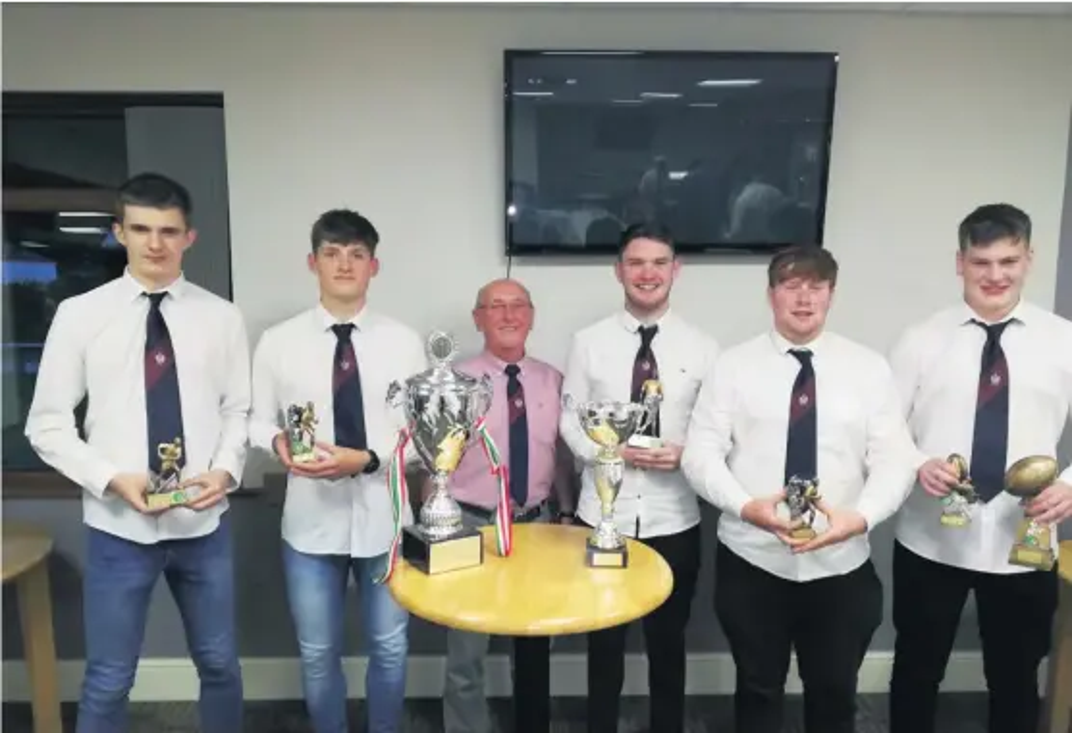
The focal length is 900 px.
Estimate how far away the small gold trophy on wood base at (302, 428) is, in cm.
233.0
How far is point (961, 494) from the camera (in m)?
2.281
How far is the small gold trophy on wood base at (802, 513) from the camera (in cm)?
213.9
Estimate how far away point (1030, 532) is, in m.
2.234
